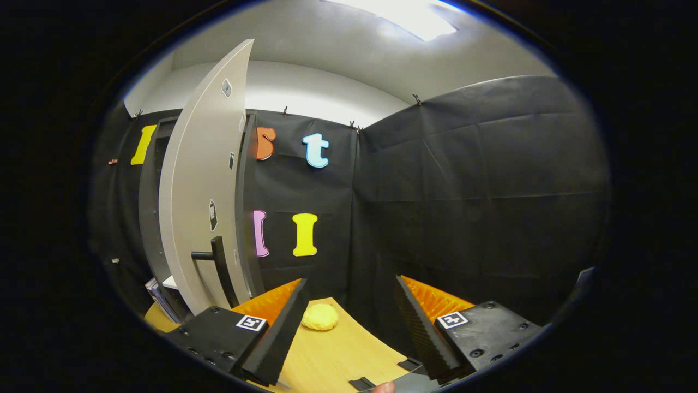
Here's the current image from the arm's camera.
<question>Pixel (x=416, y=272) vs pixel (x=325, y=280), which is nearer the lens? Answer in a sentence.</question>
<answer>Of the two, pixel (x=416, y=272) and pixel (x=325, y=280), the one nearest the camera is pixel (x=416, y=272).</answer>
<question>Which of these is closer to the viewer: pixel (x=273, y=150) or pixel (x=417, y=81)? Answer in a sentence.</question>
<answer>Looking at pixel (x=273, y=150) and pixel (x=417, y=81), what sits nearer the lens is pixel (x=273, y=150).</answer>
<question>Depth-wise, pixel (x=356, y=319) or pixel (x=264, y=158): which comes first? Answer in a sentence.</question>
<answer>Depth-wise, of pixel (x=356, y=319) and pixel (x=264, y=158), the nearer is pixel (x=264, y=158).</answer>
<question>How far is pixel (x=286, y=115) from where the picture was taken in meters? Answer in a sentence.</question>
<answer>Pixel (x=286, y=115) sits 0.946 metres from the camera.</answer>
